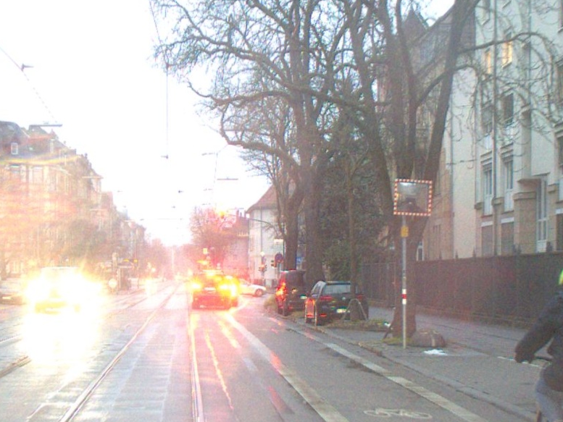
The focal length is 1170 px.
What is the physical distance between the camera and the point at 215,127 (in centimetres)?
4960

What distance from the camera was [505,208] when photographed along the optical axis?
185 feet

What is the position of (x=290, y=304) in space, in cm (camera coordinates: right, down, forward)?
(37, 371, 4855)

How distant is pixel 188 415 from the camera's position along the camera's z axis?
12550mm

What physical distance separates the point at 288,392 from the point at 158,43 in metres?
29.1

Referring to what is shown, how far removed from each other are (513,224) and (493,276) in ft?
64.2

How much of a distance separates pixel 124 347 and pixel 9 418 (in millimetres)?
12402

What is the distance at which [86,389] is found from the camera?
15.6m

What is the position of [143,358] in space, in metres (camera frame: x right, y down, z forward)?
(-2.51, 2.57, 21.19)

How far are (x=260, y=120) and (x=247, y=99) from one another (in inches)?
191

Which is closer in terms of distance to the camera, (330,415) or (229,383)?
(330,415)

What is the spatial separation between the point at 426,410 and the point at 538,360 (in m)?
5.92

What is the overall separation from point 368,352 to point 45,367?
303 inches

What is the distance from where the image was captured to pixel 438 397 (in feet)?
51.0

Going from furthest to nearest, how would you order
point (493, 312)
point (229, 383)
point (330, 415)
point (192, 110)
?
point (192, 110), point (493, 312), point (229, 383), point (330, 415)

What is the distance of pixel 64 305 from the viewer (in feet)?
167

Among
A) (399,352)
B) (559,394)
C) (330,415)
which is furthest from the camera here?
(399,352)

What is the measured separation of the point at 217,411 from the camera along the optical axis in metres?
13.0

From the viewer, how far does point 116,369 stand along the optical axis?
18875mm

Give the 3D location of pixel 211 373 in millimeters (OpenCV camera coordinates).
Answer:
(-1068, 2385, 17872)

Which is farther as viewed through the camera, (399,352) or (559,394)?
(399,352)

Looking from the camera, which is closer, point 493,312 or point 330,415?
point 330,415

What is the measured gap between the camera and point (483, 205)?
60.3m
